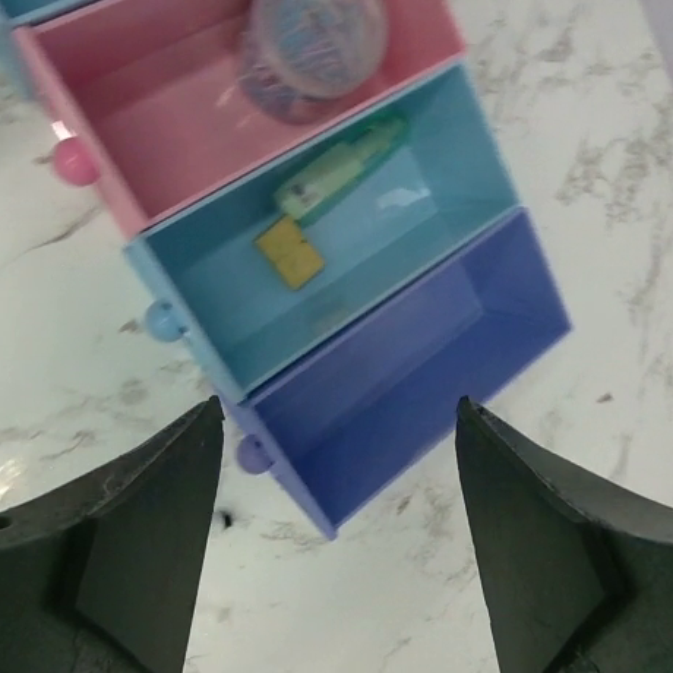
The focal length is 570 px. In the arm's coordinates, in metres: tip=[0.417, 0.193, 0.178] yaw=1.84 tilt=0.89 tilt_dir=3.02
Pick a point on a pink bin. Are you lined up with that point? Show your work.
Pink bin: at (135, 69)
Going straight down, the gripper lands at: (243, 375)
Error right in the picture ≈ -0.032 m
Error up in the picture ≈ 0.140 m
Picture right, in the arm's axes = (cos(yaw), sin(yaw)) = (cos(1.84), sin(1.84)) = (-0.266, 0.964)
Picture up, in the arm's axes = (-sin(yaw), cos(yaw)) = (-0.964, -0.266)
Move = error right · picture right + error up · picture up = -0.032 · (-0.266, 0.964) + 0.140 · (-0.964, -0.266) = (-0.126, -0.068) m
New position = tip + move = (0.417, 0.193) + (-0.126, -0.068) = (0.291, 0.125) m
Length of the move = √((-0.126)² + (-0.068)²) = 0.143 m
Lined up (within 0.02 m)? 0.143 ≥ 0.02, so no
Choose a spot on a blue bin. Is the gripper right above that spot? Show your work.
Blue bin: at (441, 190)
Going straight down, the gripper lands at: (243, 375)
Error right in the picture ≈ 0.127 m
Error up in the picture ≈ 0.092 m
Picture right, in the arm's axes = (cos(yaw), sin(yaw)) = (cos(1.84), sin(1.84)) = (-0.266, 0.964)
Picture up, in the arm's axes = (-sin(yaw), cos(yaw)) = (-0.964, -0.266)
Move = error right · picture right + error up · picture up = 0.127 · (-0.266, 0.964) + 0.092 · (-0.964, -0.266) = (-0.122, 0.098) m
New position = tip + move = (0.417, 0.193) + (-0.122, 0.098) = (0.295, 0.291) m
Length of the move = √((-0.122)² + 0.098²) = 0.156 m
Lined up (within 0.02 m)? 0.156 ≥ 0.02, so no
